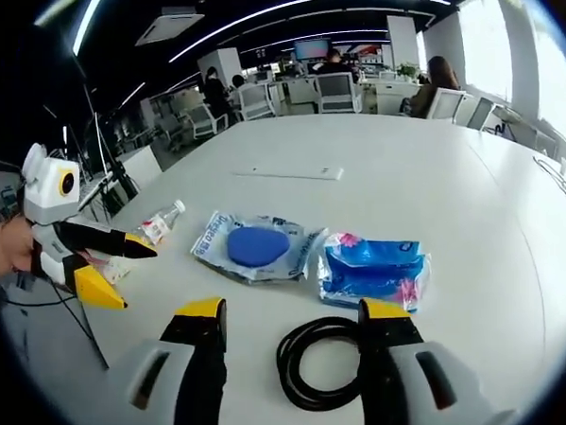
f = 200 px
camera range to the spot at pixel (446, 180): 34.6 cm.
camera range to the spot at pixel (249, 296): 25.8 cm.
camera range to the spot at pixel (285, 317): 22.5 cm.
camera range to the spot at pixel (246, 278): 27.1 cm.
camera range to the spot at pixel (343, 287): 22.9 cm.
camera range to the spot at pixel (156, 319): 24.2 cm.
